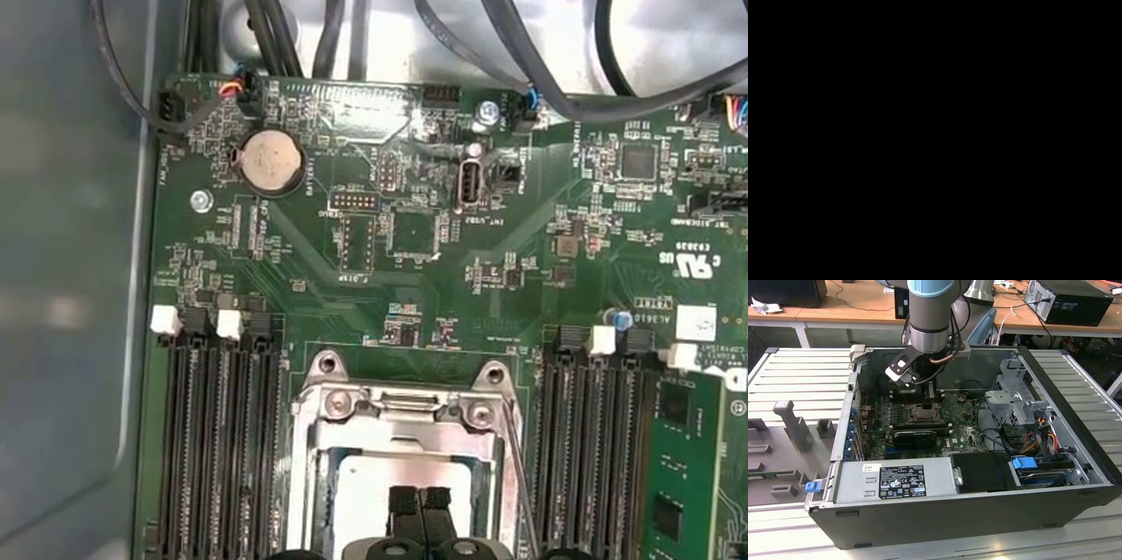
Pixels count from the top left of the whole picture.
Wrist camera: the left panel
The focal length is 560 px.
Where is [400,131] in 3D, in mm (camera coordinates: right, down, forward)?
(9, -50, 189)

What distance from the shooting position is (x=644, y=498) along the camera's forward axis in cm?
17.3

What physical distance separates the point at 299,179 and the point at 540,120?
0.084m

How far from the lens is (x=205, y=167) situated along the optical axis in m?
0.192

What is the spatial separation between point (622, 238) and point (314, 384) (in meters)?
0.113

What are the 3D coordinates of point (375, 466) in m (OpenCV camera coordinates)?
(0.001, 0.060, 0.177)

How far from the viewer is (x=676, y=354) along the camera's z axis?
0.162m

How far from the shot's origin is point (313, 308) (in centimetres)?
18.8

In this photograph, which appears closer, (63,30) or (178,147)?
(63,30)

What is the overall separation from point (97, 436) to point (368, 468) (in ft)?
0.273

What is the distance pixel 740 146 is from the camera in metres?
0.184

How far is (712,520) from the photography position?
147mm

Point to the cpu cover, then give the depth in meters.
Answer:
(405, 406), 0.179 meters

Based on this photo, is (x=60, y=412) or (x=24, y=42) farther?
(x=60, y=412)

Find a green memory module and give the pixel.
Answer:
(673, 474)

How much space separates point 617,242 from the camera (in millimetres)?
185

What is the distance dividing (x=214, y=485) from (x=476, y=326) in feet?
0.337

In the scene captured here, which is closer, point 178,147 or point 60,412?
point 60,412

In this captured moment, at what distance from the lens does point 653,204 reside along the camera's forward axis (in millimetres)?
185
